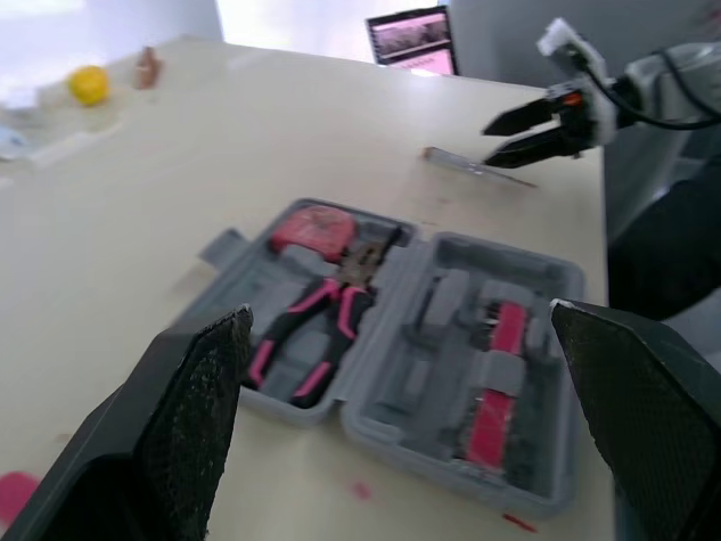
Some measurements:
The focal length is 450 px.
### Please report the distance between the lens and the surface at <580, 313>. Give it in mm. No need to be exact.
Close to 93 mm.

### How much larger is the depth of the surface at <58, 111> than that of the surface at <346, 510> in mm? No need to be exact.
Depth difference is 384 mm.

### checking depth order, the surface at <321, 474> or the surface at <606, 398> nearer the camera?
Looks like the surface at <606, 398>.

### depth of the surface at <297, 242>
Give it in mm. No need to be exact.
Roughly 345 mm.

### Guess how far the surface at <205, 404> is from the lens. Give it in mm. No need to be exact.
The depth is 74 mm.

### Measure how far the surface at <321, 474> and the surface at <297, 242> are from each other. Give it in mm. No need to be exact.
Close to 176 mm.

